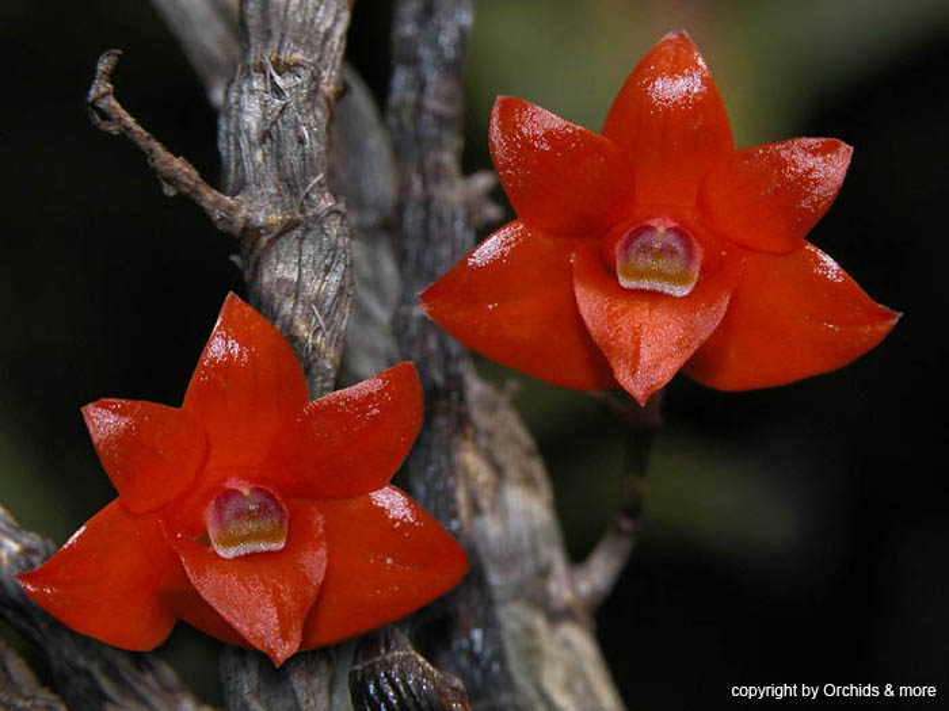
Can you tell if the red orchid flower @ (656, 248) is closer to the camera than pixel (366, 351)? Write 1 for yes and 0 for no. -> 1
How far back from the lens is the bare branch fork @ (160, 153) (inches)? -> 3.1 inches
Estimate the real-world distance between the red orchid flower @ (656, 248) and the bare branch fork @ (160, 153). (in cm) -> 2.5 centimeters
